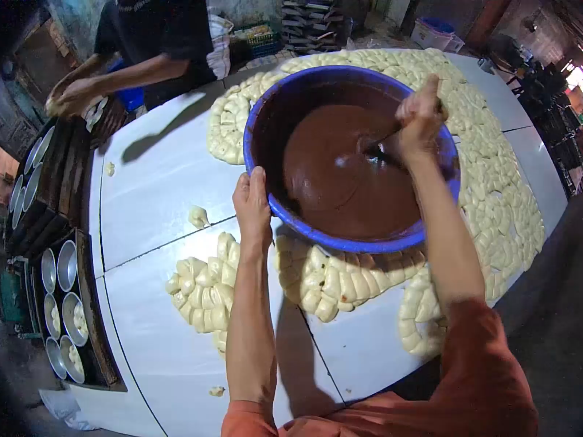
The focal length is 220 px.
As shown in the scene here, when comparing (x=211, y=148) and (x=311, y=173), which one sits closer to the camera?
(x=311, y=173)

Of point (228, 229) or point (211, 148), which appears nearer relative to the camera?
point (228, 229)

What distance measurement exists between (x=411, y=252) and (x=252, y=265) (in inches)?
13.31

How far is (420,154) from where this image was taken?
0.260 m

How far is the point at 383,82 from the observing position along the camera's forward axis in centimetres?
43.6

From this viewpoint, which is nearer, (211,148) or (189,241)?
(189,241)

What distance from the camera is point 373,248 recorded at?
0.315 meters

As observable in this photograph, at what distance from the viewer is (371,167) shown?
1.529ft

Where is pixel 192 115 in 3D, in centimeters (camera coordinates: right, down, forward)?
(-30.2, -30.6, 57.2)

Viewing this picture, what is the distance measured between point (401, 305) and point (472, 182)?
407mm

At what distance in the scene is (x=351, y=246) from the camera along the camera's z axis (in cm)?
31.8

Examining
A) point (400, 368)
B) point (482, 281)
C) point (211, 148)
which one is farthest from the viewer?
point (211, 148)

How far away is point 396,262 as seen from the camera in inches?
17.10

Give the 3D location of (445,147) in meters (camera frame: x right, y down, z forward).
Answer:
(0.317, -0.152, 0.369)

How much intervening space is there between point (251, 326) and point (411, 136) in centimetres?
34.1

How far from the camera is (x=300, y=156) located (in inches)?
18.48

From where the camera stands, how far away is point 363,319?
1.356 ft

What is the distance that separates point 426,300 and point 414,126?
37.0 cm

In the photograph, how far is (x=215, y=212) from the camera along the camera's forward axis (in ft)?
1.622

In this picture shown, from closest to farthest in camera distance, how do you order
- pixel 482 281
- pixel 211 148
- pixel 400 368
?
pixel 482 281 < pixel 400 368 < pixel 211 148

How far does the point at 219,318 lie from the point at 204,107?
56.5cm

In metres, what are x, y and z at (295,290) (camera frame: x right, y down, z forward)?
(0.007, 0.141, 0.422)

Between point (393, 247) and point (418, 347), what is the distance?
0.928 ft
